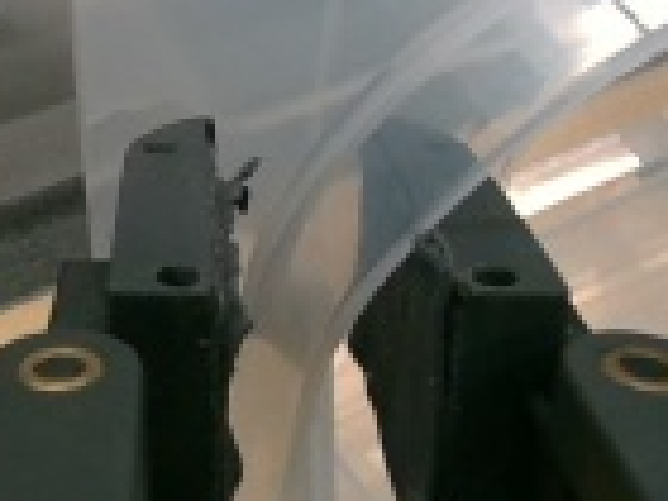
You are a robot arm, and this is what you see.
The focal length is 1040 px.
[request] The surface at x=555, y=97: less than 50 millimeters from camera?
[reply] No.
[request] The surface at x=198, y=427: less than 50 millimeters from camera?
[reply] No.
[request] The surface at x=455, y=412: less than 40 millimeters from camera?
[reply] No.
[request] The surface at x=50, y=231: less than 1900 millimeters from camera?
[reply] Yes.
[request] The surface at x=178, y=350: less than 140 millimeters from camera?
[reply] Yes.
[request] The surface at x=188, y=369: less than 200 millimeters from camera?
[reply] Yes.
